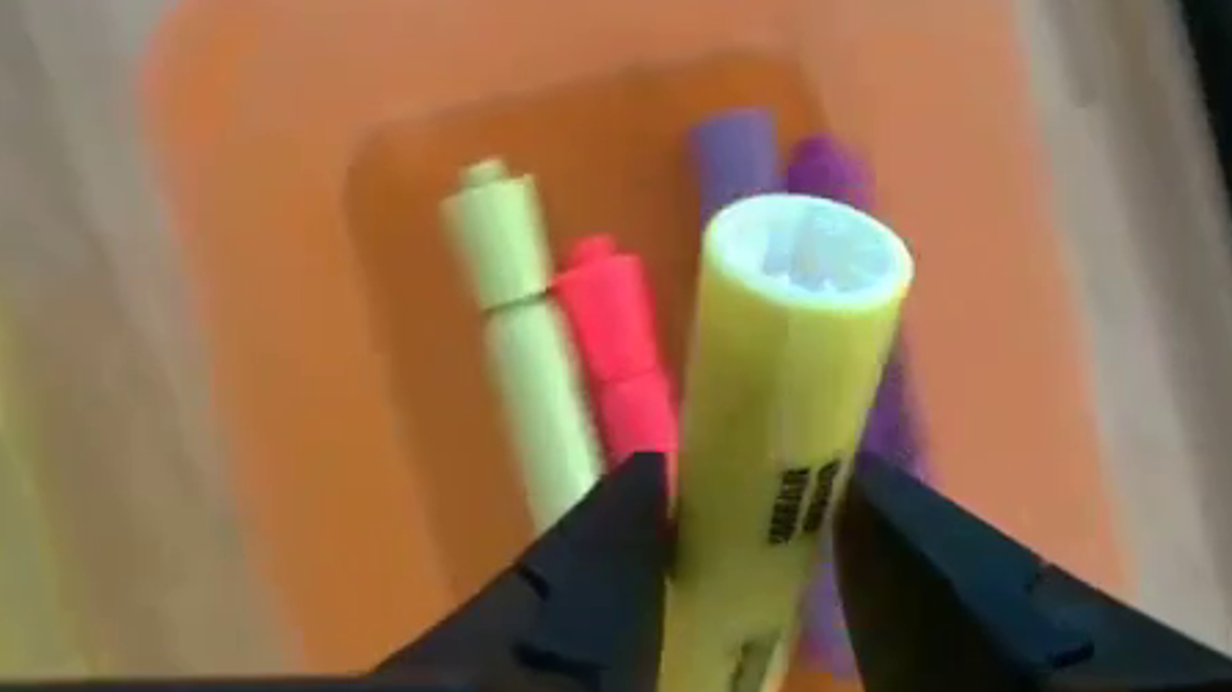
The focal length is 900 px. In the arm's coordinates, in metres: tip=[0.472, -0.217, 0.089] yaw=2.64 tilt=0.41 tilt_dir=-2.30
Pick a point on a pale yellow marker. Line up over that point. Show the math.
Pale yellow marker: pixel (522, 332)
Where the gripper would land: (755, 487)
Offset right in the image ≈ -0.032 m
Offset up in the image ≈ 0.021 m
Image right, in the arm's axes = (cos(yaw), sin(yaw)) = (cos(2.64), sin(2.64)) = (-0.877, 0.481)
Image up, in the arm's axes = (-sin(yaw), cos(yaw)) = (-0.481, -0.877)
Move = offset right × image right + offset up × image up = -0.032 × (-0.877, 0.481) + 0.021 × (-0.481, -0.877) = (0.018, -0.034) m
Goal = tip + move = (0.472, -0.217) + (0.018, -0.034) = (0.490, -0.251) m
Length of the move = √(0.018² + (-0.034)²) = 0.038 m
Lined up before the move (within 0.02 m)? 0.038 ≥ 0.02, so no
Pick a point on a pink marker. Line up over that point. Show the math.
Pink marker: pixel (624, 359)
Where the gripper would land: (755, 487)
Offset right in the image ≈ -0.014 m
Offset up in the image ≈ 0.016 m
Image right, in the arm's axes = (cos(yaw), sin(yaw)) = (cos(2.64), sin(2.64)) = (-0.877, 0.481)
Image up, in the arm's axes = (-sin(yaw), cos(yaw)) = (-0.481, -0.877)
Move = offset right × image right + offset up × image up = -0.014 × (-0.877, 0.481) + 0.016 × (-0.481, -0.877) = (0.005, -0.021) m
Goal = tip + move = (0.472, -0.217) + (0.005, -0.021) = (0.477, -0.238) m
Length of the move = √(0.005² + (-0.021)²) = 0.022 m
Lined up before the move (within 0.02 m)? 0.022 ≥ 0.02, so no
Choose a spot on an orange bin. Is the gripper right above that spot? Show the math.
Orange bin: pixel (246, 111)
Where the gripper would land: (755, 487)
Offset right in the image ≈ -0.090 m
Offset up in the image ≈ 0.067 m
Image right, in the arm's axes = (cos(yaw), sin(yaw)) = (cos(2.64), sin(2.64)) = (-0.877, 0.481)
Image up, in the arm's axes = (-sin(yaw), cos(yaw)) = (-0.481, -0.877)
Move = offset right × image right + offset up × image up = -0.090 × (-0.877, 0.481) + 0.067 × (-0.481, -0.877) = (0.047, -0.102) m
Goal = tip + move = (0.472, -0.217) + (0.047, -0.102) = (0.519, -0.319) m
Length of the move = √(0.047² + (-0.102)²) = 0.112 m
Lined up (within 0.02 m)? 0.112 ≥ 0.02, so no
